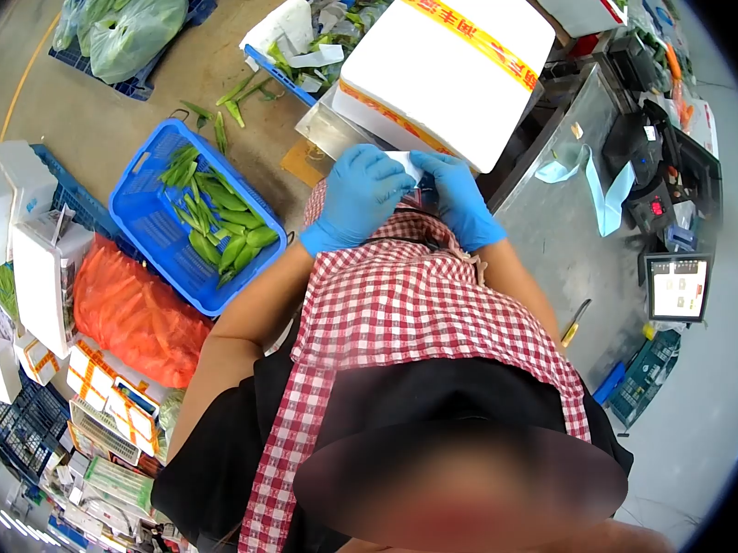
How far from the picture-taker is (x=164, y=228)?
1038 millimetres

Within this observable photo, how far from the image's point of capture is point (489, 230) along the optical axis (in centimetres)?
30.1

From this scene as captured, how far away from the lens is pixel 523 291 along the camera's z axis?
1.027ft

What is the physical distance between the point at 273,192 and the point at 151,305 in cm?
74.1

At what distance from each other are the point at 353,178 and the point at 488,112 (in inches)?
12.09

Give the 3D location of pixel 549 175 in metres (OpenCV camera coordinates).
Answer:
(0.437, -0.237, 0.546)

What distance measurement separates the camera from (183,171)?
3.399 feet

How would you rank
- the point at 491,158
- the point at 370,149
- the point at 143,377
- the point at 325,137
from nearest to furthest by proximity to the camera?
the point at 370,149 → the point at 491,158 → the point at 325,137 → the point at 143,377

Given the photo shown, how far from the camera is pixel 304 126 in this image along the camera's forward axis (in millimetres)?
698

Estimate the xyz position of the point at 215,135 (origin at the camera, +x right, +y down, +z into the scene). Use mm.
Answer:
(-680, -642, 1028)

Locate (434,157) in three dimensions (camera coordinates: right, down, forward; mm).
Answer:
(84, -147, 325)

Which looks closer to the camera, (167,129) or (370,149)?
(370,149)

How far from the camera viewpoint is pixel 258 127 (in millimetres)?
1080

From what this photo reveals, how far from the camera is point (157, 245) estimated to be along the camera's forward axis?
3.081 ft

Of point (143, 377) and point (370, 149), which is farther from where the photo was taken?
point (143, 377)

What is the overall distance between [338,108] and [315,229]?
0.453 meters

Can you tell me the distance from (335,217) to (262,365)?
18.0 cm

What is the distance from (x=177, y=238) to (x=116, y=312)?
45.4 cm

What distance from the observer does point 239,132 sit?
3.502ft

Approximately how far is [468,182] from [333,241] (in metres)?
0.175

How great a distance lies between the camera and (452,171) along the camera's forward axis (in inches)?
12.29

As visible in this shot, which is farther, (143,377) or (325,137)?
(143,377)

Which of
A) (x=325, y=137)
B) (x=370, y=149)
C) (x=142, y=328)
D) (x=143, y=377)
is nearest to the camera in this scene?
(x=370, y=149)
